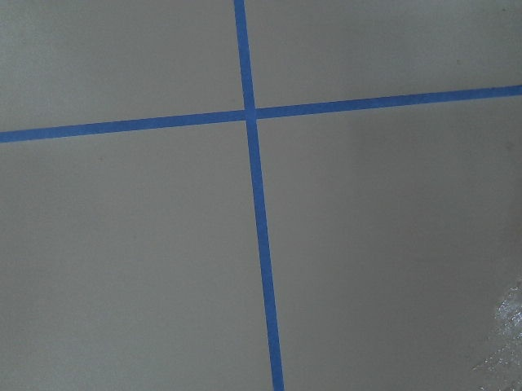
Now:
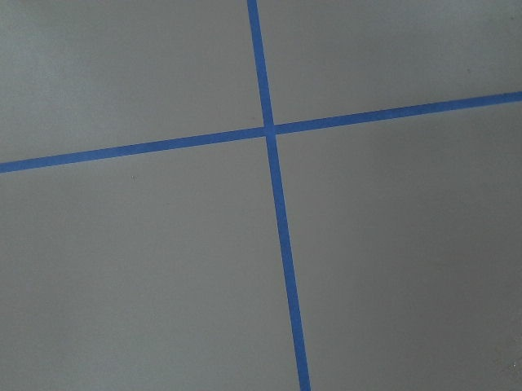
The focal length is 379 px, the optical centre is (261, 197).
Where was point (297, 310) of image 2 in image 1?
[272, 304]
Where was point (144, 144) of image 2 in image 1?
[113, 123]
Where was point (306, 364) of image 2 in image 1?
[279, 359]
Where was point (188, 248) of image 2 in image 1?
[158, 237]
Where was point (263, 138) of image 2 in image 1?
[243, 122]
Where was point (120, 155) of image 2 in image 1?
[86, 133]
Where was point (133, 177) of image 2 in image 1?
[100, 159]
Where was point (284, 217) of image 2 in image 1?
[262, 207]
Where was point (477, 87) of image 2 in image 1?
[465, 79]
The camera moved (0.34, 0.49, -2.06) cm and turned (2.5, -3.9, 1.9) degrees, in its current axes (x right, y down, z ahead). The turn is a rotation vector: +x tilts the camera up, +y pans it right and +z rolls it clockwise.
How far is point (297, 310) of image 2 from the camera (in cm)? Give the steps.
Same point in image 1: (272, 304)
Lens distortion: small
Without the rotation = (272, 304) rotated by (-2.5, 3.9, -1.9) degrees = (302, 322)
Parallax in y = 322 - 310 = 12 px
Pixels from centre = 322 - 197 = 125 px
Depth = (focal length * move down - pixels from centre * move ahead) / parallax = (379 * 0.49 - 125 * (-2.06)) / 12 = (185.71 - (-257.5)) / 12 = 443.21 / 12 = 36.9 cm
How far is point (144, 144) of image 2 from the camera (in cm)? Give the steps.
Same point in image 1: (113, 123)
Lens distortion: small
Without the rotation = (113, 123) rotated by (-2.5, 3.9, -1.9) degrees = (141, 146)
Parallax in x = 141 - 144 = -3 px, too small to triangulate
Estimated depth ≈ 38.5 cm
